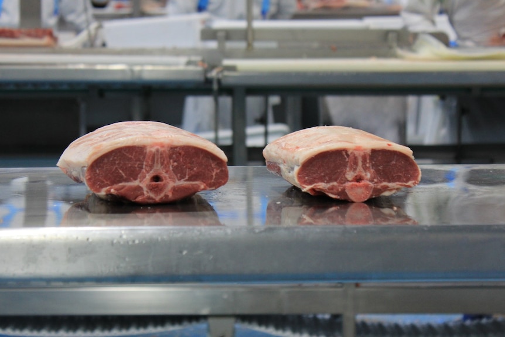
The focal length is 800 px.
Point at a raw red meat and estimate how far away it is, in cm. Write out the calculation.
Location: (144, 162)
Endpoints: (60, 159), (227, 168)
Apparent size = sqrt((227 - 60)^2 + (168 - 159)^2) = 167 px
Actual size: about 19.0 cm
Depth = focal length * actual size / apparent size = 800 * 19.0 / 167 = 91.0 cm
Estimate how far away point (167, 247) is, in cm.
76.7
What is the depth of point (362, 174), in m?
0.925
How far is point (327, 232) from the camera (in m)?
0.774
